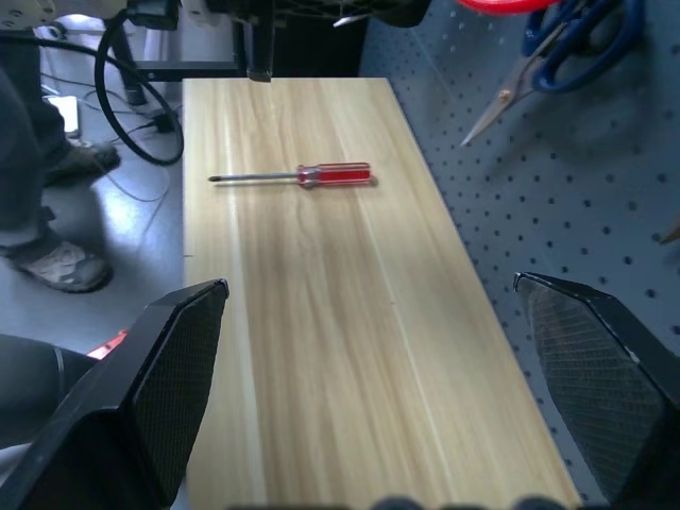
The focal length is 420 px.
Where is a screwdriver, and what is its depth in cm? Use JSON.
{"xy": [326, 174], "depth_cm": 46.6}
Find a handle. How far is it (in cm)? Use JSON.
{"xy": [631, 29], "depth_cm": 22.4}
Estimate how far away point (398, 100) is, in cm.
59.3
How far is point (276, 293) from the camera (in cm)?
38.5
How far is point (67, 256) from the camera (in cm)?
100.4
